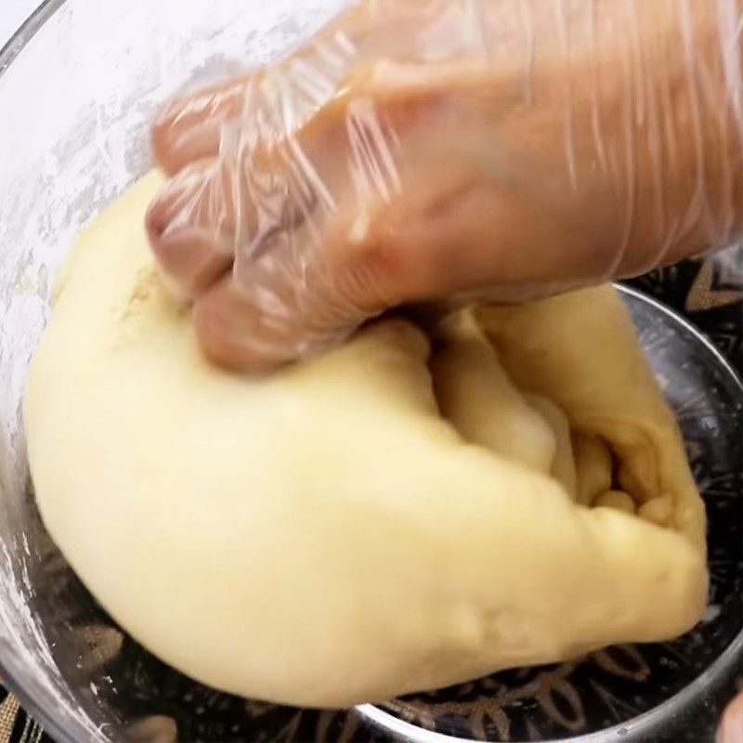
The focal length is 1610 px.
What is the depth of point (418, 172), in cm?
46.8
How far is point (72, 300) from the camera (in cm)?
55.2
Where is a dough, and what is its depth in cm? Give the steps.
Pixel: (359, 486)
Edge pixels: (30, 439), (703, 537)
Size in the image = sqrt((703 - 30)^2 + (537 - 439)^2) = 680 px
True size: about 21.5 cm
Distance from the camera = focal length * true size / size in the image = 1610 * 21.5 / 680 = 50.9 cm
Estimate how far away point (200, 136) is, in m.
0.523
